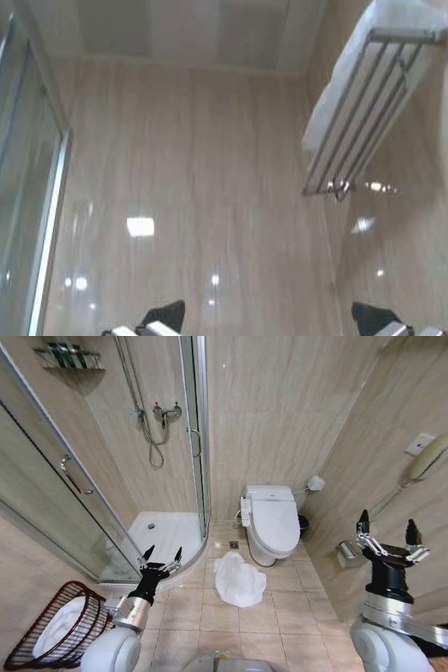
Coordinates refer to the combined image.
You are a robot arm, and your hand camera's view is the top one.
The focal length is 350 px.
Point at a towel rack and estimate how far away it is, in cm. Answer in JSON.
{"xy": [366, 108], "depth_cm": 98.9}
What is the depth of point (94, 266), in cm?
127.5
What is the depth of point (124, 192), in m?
1.408
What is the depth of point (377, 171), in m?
1.134
